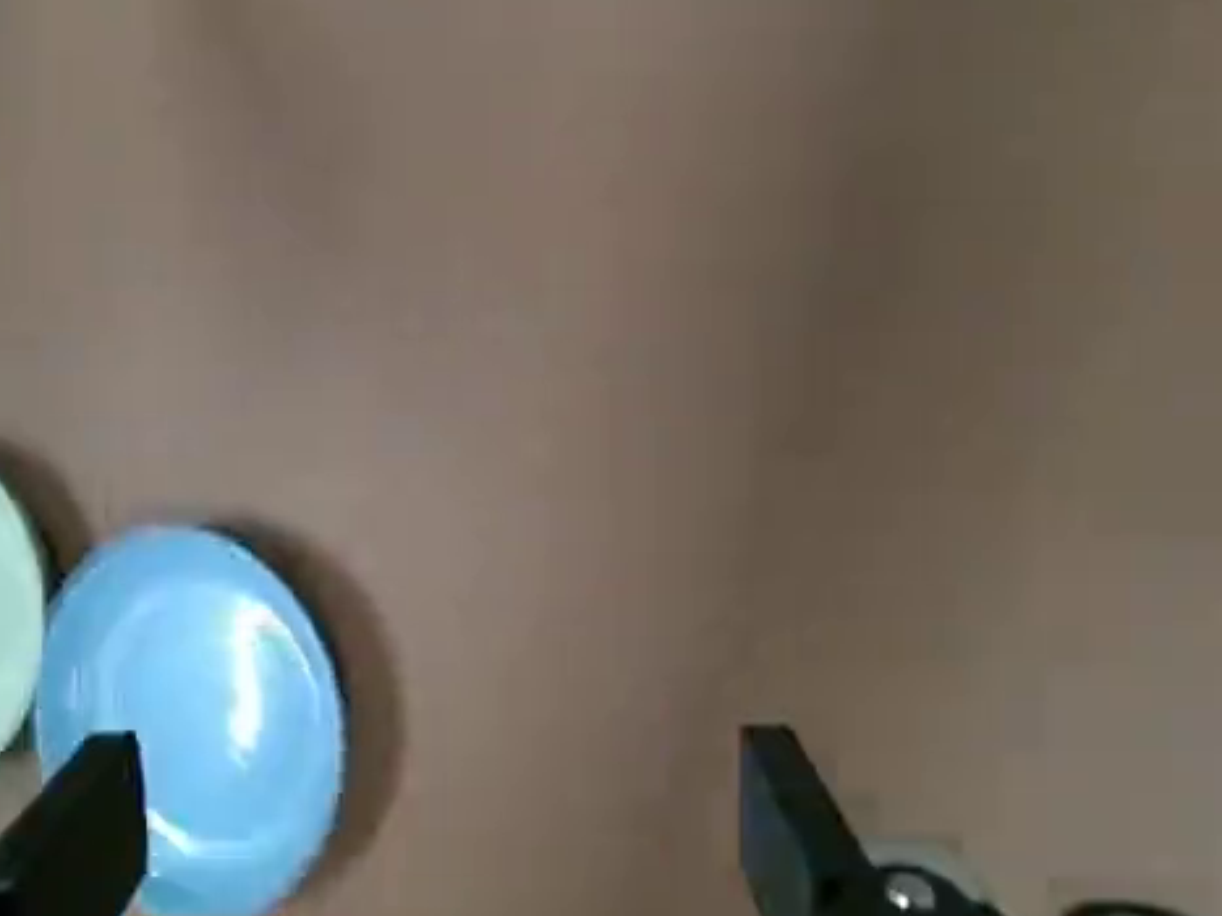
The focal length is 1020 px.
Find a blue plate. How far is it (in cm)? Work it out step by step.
Pixel: (179, 642)
Edge pixels: (83, 563), (305, 874)
Size in the image = √((305 − 83)² + (874 − 563)²) = 382 px
Real size ≈ 20.3 cm
Distance = focal length × real size / size in the image = 1020 × 20.3 / 382 = 54.2 cm
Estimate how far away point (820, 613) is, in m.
0.423
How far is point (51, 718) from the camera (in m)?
0.555
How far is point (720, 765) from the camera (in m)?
0.435
